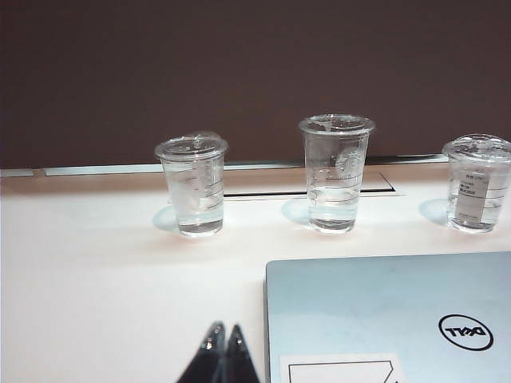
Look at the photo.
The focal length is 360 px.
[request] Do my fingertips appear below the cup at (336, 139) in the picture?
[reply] Yes
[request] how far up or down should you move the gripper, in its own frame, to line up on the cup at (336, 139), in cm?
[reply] 7.5 cm down
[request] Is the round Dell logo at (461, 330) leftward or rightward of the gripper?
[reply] Right
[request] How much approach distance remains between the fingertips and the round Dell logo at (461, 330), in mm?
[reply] 147 mm
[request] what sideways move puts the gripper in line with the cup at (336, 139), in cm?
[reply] 9.5 cm right
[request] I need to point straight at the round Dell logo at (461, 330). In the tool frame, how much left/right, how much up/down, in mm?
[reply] 174 mm right / 169 mm down
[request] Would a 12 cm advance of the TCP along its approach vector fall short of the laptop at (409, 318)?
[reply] Yes
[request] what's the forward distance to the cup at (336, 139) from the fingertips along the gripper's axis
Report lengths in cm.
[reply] 34.7 cm
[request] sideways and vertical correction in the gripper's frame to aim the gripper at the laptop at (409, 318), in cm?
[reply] 13.6 cm right / 17.2 cm down
